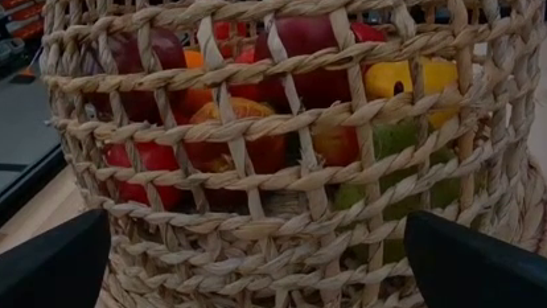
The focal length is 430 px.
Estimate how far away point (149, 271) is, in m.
0.238
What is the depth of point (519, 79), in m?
0.207
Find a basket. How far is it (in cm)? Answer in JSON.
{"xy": [258, 198], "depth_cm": 18.6}
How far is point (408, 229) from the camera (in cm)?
10.8
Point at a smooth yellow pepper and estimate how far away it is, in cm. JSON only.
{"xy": [397, 70], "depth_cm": 18.4}
